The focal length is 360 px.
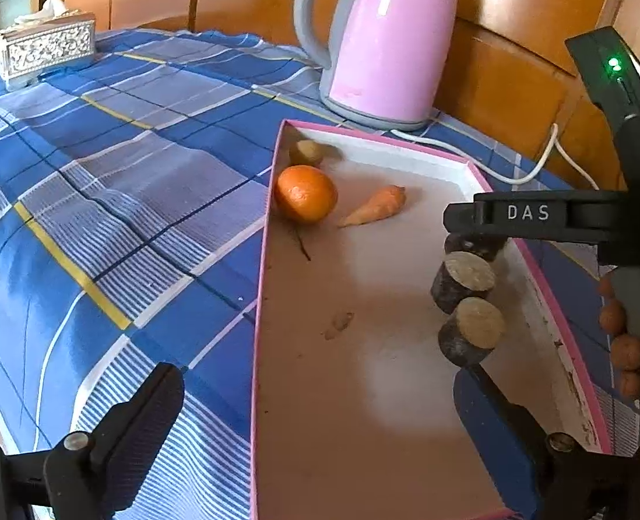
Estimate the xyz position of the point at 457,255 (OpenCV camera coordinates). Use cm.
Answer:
(8.5, -0.3, 21.0)

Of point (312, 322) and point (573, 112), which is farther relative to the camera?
point (573, 112)

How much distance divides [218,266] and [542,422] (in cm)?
21.2

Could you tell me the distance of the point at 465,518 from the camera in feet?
0.40

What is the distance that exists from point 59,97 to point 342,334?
461 millimetres

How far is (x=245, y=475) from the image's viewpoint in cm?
12.9

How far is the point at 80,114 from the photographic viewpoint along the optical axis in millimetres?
313

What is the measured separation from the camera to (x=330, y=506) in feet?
0.40

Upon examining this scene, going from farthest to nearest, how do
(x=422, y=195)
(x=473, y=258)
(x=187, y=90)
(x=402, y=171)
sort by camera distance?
1. (x=187, y=90)
2. (x=402, y=171)
3. (x=422, y=195)
4. (x=473, y=258)

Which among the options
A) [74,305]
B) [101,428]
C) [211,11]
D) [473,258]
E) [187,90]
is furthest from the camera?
[211,11]

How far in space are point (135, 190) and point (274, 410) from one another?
0.18 metres

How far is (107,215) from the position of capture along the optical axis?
0.677ft

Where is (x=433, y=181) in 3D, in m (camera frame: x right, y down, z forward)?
(0.107, -0.074, 0.322)

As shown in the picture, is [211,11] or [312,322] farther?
[211,11]

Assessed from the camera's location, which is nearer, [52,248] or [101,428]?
[101,428]

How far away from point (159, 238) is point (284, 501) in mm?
162

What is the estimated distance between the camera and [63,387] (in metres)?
0.14

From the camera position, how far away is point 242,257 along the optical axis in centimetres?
20.7

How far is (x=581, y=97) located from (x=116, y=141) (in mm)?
603

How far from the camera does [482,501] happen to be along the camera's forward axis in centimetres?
12.9

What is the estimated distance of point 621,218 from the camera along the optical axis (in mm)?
94

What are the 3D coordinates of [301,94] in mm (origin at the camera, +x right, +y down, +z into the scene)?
(-23, -214, 427)

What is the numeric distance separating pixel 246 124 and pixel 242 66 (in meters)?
0.22
